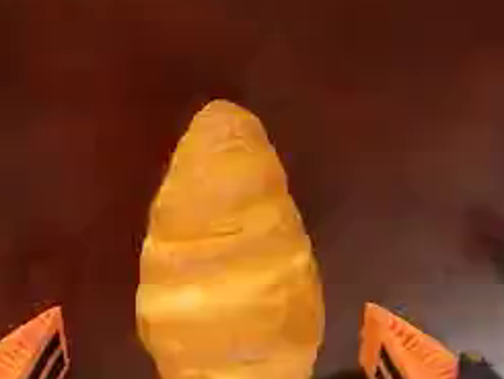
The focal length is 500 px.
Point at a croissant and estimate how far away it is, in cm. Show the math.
Location: (227, 301)
Opposite edges: (140, 281), (317, 281)
Size in the image = 317 - 140 = 177 px
True size ≈ 6.2 cm
Depth = focal length × true size / size in the image = 500 × 6.2 / 177 = 17.5 cm
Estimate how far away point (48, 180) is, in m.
0.185
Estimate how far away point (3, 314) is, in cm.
19.7
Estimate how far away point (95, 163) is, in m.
0.186
